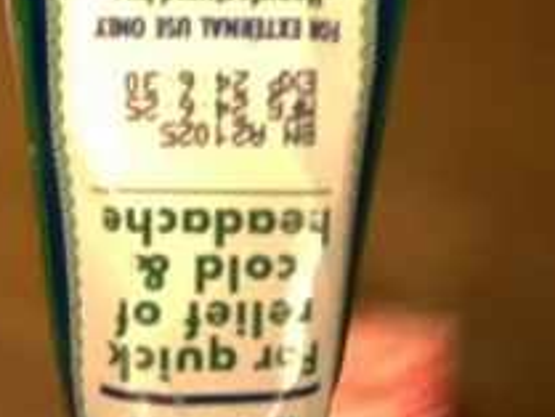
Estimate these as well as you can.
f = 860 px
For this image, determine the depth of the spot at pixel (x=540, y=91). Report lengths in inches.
The camera is 12.6 in from the spot at pixel (x=540, y=91).
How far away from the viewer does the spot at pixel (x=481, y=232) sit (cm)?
It's about 32.0 cm away.
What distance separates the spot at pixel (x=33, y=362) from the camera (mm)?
Estimated at 286 mm.
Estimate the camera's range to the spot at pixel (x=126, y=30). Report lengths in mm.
That's 57 mm.
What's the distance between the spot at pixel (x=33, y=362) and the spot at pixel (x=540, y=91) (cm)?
Looks like 20.4 cm.
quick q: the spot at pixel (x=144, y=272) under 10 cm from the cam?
Yes.
